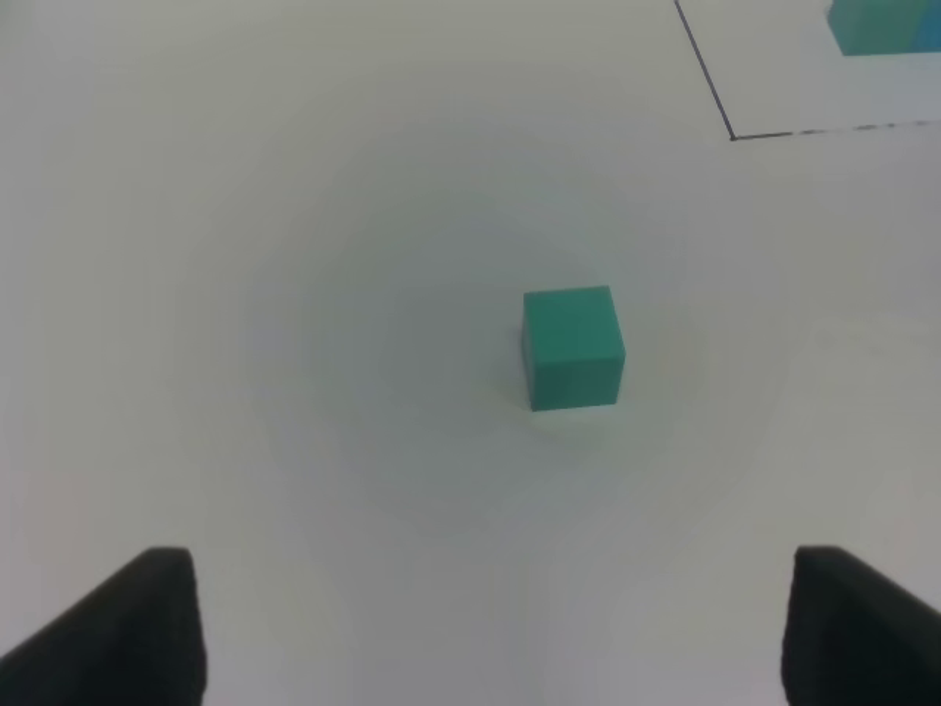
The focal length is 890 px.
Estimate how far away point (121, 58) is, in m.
0.583
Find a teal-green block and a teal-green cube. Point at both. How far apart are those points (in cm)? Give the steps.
Teal-green block: pixel (868, 25), depth ~ 56.5 cm
Teal-green cube: pixel (574, 344), depth ~ 39.4 cm
Gap in the image plane ~ 28.6 cm
Depth gap = 56.5 - 39.4 = 17.1 cm
Distance = sqrt(gap in the image plane**2 + depth gap**2) = sqrt(28.6**2 + 17.1**2) = 33.3 cm
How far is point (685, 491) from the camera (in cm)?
39.9
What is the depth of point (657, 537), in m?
0.386
